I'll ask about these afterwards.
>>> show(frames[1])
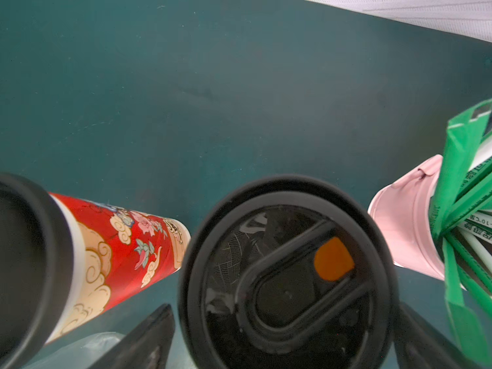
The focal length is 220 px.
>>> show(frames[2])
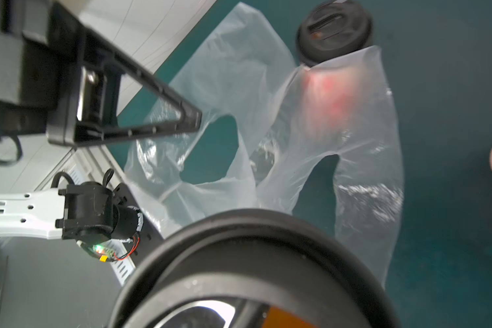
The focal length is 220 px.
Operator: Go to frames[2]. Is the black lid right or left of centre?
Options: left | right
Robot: right
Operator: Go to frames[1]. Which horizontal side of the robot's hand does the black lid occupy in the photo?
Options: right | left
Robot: left
